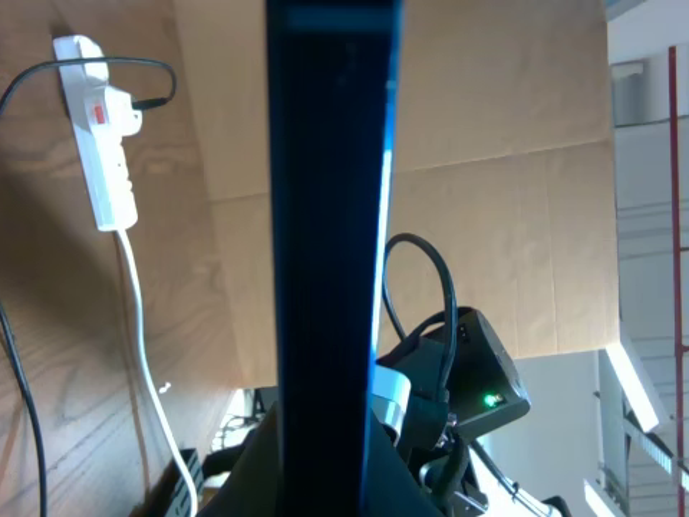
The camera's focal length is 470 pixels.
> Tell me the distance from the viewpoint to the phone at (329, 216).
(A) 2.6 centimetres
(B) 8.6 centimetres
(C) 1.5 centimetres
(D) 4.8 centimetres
D
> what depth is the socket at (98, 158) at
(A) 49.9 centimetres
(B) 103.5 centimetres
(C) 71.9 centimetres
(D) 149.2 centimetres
A
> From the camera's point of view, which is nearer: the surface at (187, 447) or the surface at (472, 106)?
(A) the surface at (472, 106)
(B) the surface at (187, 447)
B
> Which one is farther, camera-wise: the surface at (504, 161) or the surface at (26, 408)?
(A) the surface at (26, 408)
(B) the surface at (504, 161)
B
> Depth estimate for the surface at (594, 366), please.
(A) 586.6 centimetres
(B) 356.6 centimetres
B
